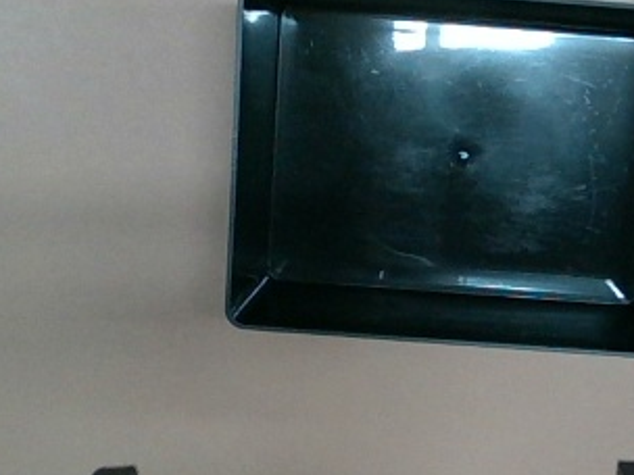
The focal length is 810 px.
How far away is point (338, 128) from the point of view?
2.107ft

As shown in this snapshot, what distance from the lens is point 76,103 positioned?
0.670 m

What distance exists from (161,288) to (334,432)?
0.187 meters

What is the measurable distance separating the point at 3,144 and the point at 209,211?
174 millimetres

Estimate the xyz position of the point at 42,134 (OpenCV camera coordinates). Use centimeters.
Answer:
(-21.7, -8.4, 67.9)

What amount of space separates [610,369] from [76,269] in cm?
44.8

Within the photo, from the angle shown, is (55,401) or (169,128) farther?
(55,401)

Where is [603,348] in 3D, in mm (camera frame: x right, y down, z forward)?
(207, 81, 567)

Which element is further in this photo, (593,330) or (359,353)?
(359,353)

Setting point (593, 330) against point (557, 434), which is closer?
point (593, 330)

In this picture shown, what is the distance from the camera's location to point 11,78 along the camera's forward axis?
67.3cm

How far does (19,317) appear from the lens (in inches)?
28.10

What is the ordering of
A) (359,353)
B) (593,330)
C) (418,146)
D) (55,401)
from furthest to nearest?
(55,401)
(359,353)
(418,146)
(593,330)

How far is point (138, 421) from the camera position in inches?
28.27

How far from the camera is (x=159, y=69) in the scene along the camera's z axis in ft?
2.148

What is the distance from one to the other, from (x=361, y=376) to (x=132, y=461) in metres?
0.211

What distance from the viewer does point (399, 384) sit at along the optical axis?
67.9 centimetres

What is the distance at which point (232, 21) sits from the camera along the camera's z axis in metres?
0.638

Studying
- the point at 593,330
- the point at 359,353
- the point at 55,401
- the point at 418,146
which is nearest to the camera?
the point at 593,330

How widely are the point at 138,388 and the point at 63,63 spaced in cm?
27.4

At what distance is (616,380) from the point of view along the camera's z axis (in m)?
0.651

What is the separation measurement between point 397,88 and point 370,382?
0.244m

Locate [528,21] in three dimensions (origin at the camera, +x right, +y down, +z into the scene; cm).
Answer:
(16.3, -16.7, 59.9)
